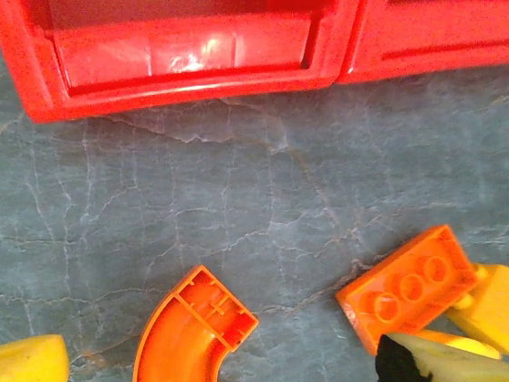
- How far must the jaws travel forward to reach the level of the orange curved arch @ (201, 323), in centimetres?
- Roughly 3.6 centimetres ahead of the tips.
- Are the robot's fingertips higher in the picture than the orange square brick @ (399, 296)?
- No.
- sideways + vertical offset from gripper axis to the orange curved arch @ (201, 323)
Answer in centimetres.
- The sideways and vertical offset from the gripper's axis to the orange curved arch @ (201, 323) is 0.7 centimetres to the left and 2.3 centimetres down.
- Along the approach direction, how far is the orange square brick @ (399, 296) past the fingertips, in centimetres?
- I'd say 6.2 centimetres.
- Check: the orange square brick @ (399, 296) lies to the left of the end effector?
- No
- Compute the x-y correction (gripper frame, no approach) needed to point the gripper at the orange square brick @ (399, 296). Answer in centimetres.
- It's 8.1 centimetres to the right and 2.9 centimetres down.
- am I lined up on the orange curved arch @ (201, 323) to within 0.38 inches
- No
